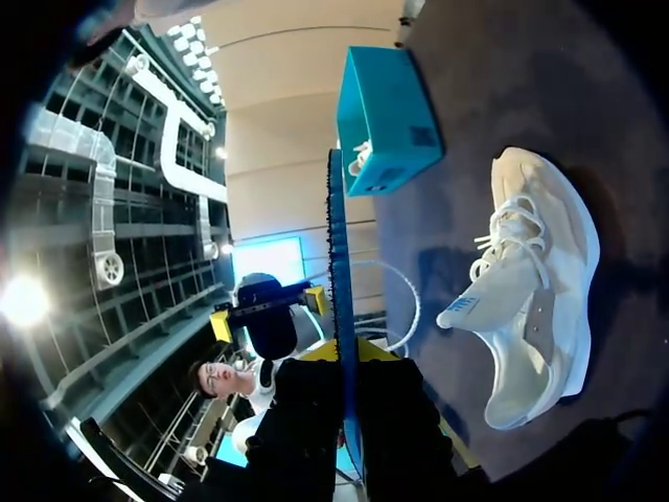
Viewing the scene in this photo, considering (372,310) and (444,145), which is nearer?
(444,145)

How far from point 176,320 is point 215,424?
2.977m

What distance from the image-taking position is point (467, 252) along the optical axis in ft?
1.136

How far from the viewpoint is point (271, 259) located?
183.4 cm

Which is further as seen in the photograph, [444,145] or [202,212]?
[202,212]

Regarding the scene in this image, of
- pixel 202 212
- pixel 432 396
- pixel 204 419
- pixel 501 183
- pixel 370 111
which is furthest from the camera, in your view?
pixel 202 212

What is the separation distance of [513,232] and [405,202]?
0.468m

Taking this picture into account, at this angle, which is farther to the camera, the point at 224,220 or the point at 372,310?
the point at 224,220

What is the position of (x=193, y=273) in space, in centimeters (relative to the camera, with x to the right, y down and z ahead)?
(-440.0, 46.0, 509.9)

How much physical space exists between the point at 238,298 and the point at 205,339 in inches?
255.82

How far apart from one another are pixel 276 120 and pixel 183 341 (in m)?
4.940

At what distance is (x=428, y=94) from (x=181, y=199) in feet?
20.329

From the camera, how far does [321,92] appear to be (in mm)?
1836

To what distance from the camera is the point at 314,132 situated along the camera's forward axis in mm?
1864

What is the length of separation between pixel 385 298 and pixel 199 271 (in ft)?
20.471

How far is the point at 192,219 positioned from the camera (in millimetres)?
4892

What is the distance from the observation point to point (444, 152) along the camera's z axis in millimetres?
350

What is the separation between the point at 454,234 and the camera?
0.382 metres

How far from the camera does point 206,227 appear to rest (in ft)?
16.539

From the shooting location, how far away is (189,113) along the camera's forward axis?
3325 mm

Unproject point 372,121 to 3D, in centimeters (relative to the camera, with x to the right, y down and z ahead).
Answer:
(4.0, -23.6, 33.1)

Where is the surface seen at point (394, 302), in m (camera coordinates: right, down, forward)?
(0.177, 0.179, 0.840)

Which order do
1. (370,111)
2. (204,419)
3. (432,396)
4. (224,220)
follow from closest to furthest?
(370,111) → (432,396) → (204,419) → (224,220)
